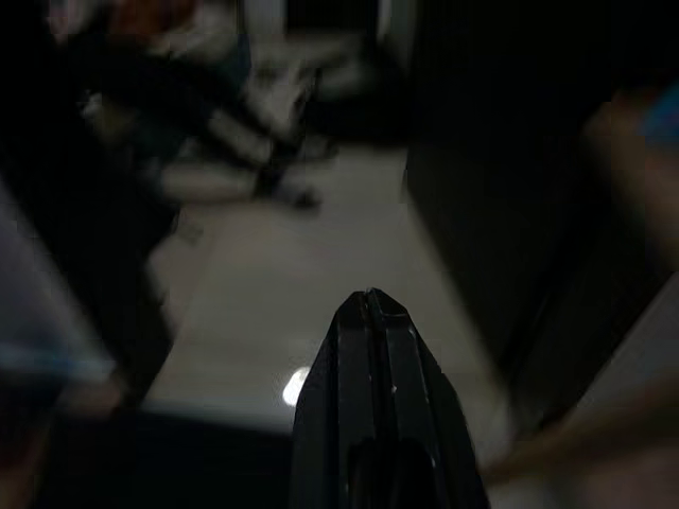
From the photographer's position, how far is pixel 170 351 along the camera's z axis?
1.066 metres

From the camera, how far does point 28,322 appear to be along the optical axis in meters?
0.820

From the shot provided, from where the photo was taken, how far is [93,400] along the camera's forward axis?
3.073 feet

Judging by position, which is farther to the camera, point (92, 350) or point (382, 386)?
point (92, 350)

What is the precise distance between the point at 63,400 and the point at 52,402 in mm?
35

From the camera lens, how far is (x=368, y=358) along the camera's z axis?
3.13 inches

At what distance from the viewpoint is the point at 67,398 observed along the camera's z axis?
0.927m

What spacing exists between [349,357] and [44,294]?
0.916 metres

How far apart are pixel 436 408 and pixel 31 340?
3.294 ft

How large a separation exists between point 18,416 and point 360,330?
3.427ft

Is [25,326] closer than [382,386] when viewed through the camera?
No

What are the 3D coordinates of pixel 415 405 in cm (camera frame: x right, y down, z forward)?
(1.3, 2.5, 7.2)

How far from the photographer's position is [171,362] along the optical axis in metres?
1.041

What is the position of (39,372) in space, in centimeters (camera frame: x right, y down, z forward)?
(-60.9, 23.9, 85.3)

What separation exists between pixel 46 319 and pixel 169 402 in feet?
1.002

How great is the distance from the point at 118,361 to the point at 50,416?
0.204 meters

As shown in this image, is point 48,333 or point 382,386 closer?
point 382,386

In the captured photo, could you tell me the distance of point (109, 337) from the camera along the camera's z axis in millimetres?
853

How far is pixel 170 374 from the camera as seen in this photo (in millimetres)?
1007

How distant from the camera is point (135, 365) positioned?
0.922 m

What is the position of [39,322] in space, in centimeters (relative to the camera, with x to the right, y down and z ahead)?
(-58.5, 13.2, 82.0)
